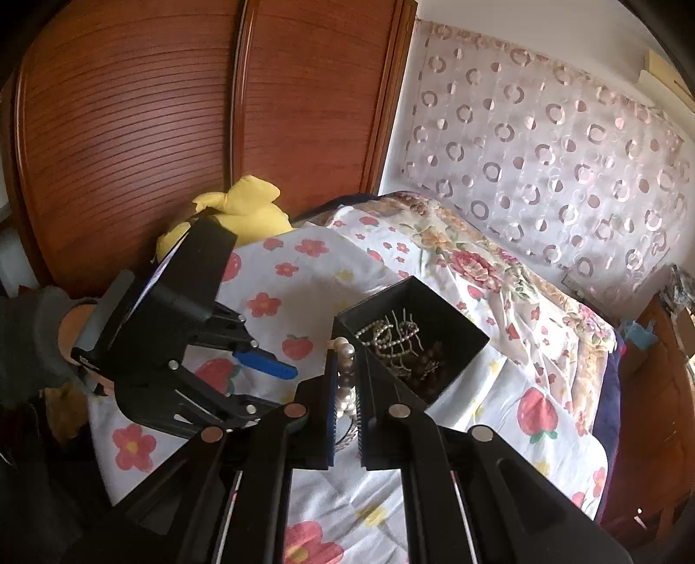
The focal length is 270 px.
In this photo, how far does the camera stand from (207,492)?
0.151 ft

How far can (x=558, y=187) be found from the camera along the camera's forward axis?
4.202 feet

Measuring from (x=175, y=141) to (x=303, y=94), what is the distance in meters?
0.473

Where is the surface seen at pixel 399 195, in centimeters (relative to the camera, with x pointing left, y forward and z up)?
(-28.5, 134.6, 51.7)

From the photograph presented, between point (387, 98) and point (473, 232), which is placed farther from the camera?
point (473, 232)

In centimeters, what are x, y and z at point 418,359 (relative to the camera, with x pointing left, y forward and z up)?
(-8.1, 28.7, -7.5)

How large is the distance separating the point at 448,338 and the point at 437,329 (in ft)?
0.060

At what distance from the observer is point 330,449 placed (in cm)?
7.1

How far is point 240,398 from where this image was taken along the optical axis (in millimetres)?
174

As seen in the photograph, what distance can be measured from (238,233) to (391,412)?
688mm

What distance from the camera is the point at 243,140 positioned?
2.328 ft

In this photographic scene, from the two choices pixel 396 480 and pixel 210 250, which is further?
pixel 396 480

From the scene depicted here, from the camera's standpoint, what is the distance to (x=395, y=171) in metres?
2.153

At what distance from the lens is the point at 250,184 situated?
23.93 inches

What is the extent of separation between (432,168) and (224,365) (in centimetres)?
214.4

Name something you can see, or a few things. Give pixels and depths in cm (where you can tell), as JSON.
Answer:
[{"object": "yellow plush", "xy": [235, 208], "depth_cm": 64.7}, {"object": "wooden wardrobe", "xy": [174, 109], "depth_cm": 51.0}, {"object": "pearl necklace", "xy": [346, 382]}]

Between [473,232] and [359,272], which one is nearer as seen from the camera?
[359,272]

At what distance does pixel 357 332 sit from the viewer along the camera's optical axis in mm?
321
